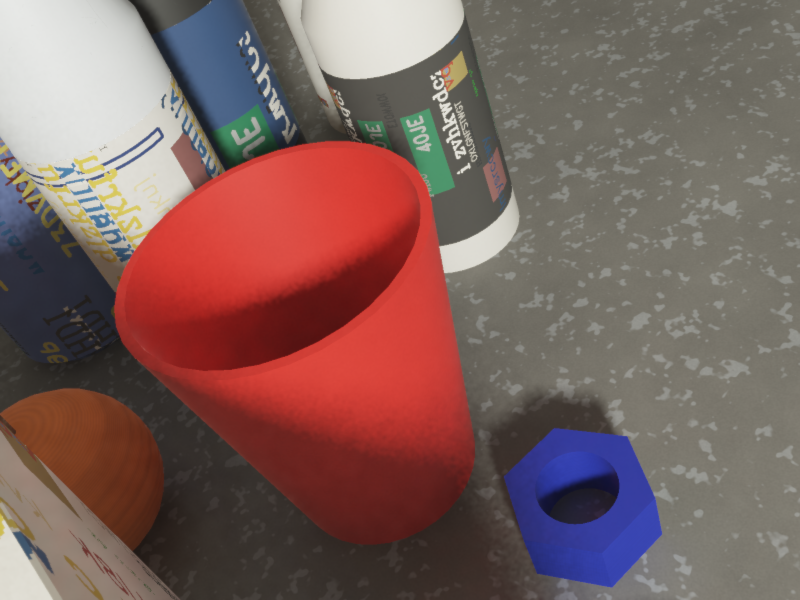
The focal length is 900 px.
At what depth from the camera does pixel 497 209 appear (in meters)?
0.358

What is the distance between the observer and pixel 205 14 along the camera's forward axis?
1.119 feet

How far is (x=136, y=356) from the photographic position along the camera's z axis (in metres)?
0.228

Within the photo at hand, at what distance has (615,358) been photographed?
0.314m

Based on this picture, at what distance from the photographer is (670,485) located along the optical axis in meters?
0.274

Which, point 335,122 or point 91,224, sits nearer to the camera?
point 91,224

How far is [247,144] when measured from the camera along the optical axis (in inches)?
14.81

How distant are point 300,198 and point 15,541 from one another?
17.4 centimetres

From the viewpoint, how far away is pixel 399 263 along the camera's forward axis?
0.935 ft

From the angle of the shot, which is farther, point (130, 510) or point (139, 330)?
point (130, 510)

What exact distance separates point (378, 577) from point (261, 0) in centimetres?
45.0

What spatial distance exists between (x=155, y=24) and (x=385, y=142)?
9.7cm

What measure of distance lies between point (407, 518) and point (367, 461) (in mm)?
40

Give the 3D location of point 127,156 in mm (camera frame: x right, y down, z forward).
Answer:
(-89, -47, 293)

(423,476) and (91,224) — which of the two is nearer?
(423,476)

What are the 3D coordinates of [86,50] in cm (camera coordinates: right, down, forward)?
(-9.5, -7.5, 27.3)

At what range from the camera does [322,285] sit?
0.302 meters

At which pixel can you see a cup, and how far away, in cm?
[284, 290], 29.9 cm
